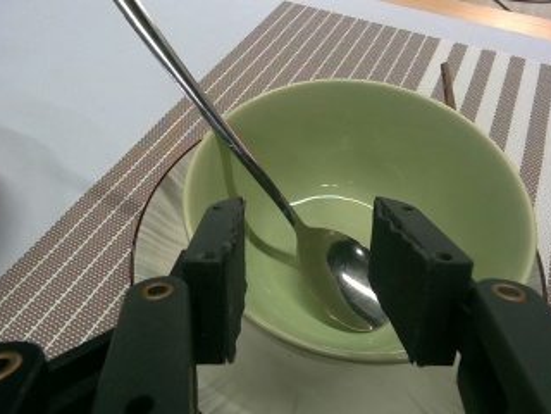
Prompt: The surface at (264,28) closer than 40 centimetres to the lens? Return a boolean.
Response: True

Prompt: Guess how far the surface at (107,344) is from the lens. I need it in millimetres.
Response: ~66 millimetres.

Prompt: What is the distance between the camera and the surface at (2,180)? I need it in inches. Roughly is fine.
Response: ~9 inches.

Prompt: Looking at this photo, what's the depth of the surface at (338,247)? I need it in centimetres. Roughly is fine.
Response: ~15 centimetres.

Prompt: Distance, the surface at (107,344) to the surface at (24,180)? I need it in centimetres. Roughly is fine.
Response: ~22 centimetres.

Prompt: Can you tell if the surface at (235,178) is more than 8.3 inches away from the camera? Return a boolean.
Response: False

